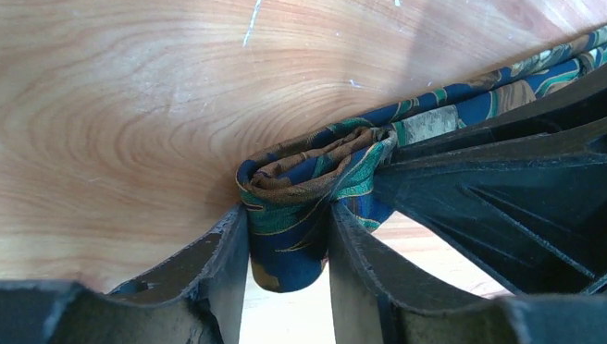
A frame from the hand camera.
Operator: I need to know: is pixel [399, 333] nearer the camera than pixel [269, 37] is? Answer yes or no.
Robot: yes
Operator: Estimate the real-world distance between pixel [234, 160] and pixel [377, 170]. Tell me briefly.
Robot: As the crow flies, pixel [234, 160] to pixel [377, 170] is 56 millimeters.
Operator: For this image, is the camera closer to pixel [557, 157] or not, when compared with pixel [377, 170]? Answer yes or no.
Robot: yes
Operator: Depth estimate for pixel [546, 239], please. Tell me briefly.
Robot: Pixel [546, 239] sits 137 millimeters from the camera.
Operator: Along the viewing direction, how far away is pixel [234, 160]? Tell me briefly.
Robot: Measured from the camera, pixel [234, 160] is 144 millimeters away.
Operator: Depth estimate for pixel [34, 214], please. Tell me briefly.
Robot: Pixel [34, 214] has a depth from the camera of 109 millimeters.
